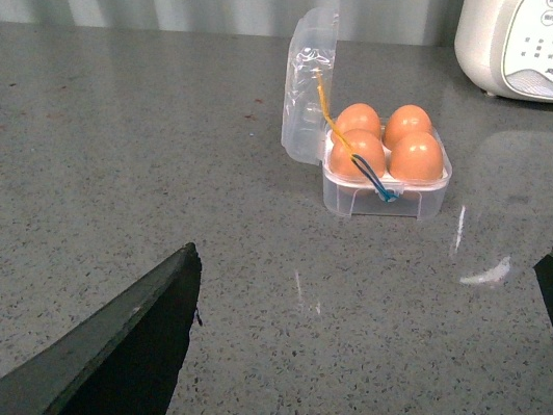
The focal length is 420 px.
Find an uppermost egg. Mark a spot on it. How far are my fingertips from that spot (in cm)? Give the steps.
Where the fingertips would meet: pixel (368, 259), depth ≈ 10.2 cm
Uppermost egg: pixel (410, 118), depth ≈ 35.1 cm
Ahead = object depth − fingertip depth = 35.1 − 10.2 = 24.9 cm
Right of the fingertips ≈ 5.7 cm
Down from the fingertips ≈ -6.7 cm
Total distance = √(ahead² + right² + down²) = √(24.9² + 5.7² + (-6.7)²) = 26.4 cm
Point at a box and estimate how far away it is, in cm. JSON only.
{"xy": [306, 133], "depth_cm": 30.1}
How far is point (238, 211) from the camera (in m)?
0.33
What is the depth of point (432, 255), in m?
0.30
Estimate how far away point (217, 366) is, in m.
0.22
